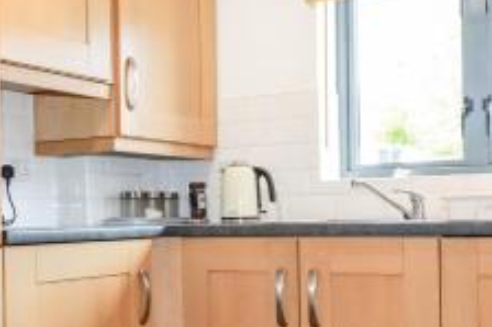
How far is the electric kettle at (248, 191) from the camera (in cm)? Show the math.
Endpoints: (220, 191), (276, 191)
True size: about 21.6 cm
Size in pixels = 276 - 220 = 56 px
Focal length: about 800 px
Distance from the camera = focal length * true size / size in pixels = 800 * 21.6 / 56 = 308.6 cm
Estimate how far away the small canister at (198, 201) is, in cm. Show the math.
Endpoints: (197, 181), (198, 220)
True size: about 16.4 cm
Size in pixels = sqrt((198 - 197)^2 + (220 - 181)^2) = 39 px
Distance from the camera = focal length * true size / size in pixels = 800 * 16.4 / 39 = 336.4 cm
